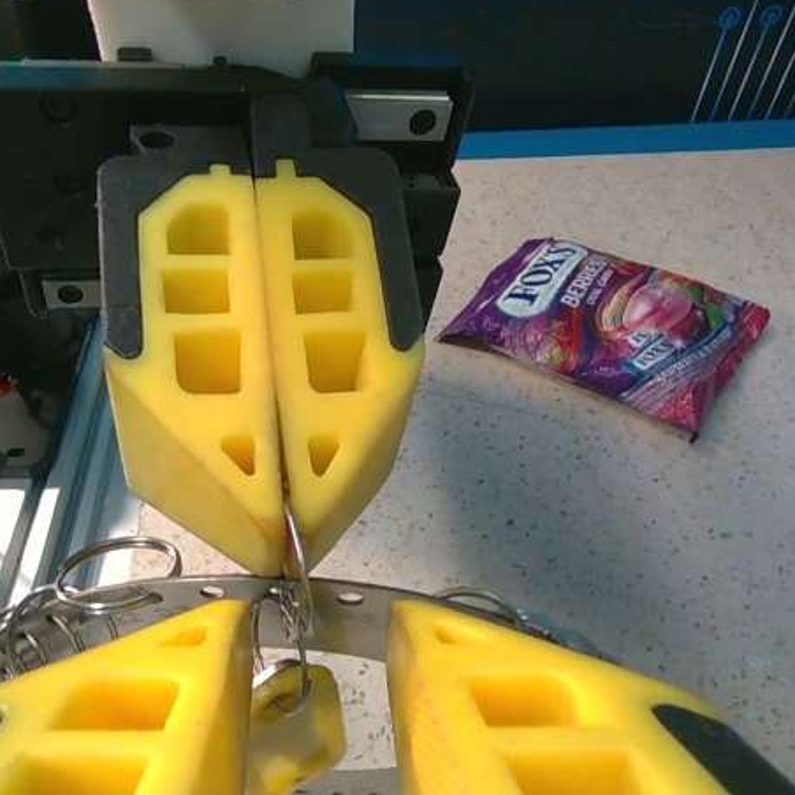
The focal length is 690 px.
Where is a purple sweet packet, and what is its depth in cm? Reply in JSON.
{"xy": [605, 329], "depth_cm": 40.7}
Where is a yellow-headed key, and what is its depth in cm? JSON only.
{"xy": [289, 739], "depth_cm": 11.1}
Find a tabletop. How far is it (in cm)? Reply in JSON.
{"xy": [658, 532], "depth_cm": 34.2}
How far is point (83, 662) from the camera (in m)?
0.073
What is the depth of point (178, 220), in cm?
11.5
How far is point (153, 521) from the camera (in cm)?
35.5
